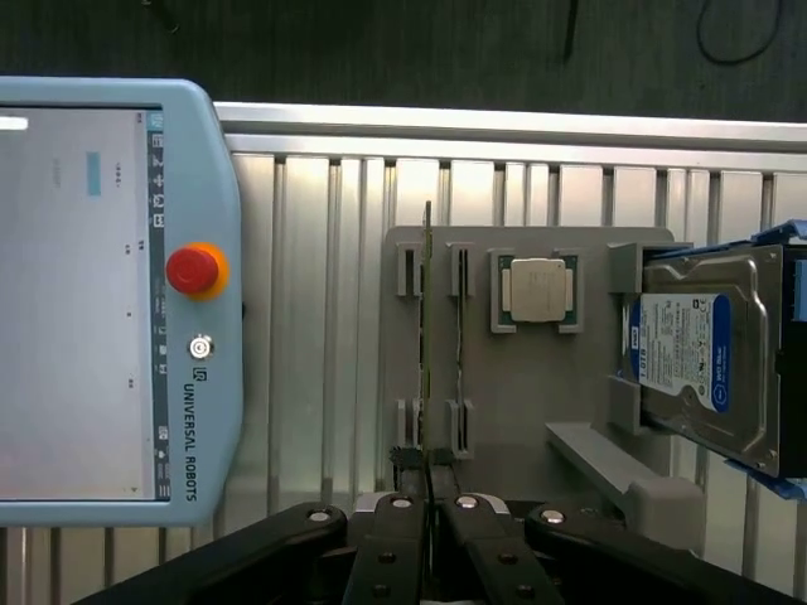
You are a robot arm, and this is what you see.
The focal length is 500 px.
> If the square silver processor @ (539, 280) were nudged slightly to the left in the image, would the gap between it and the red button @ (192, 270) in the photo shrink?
Yes
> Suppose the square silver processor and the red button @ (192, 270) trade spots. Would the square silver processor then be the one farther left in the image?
Yes
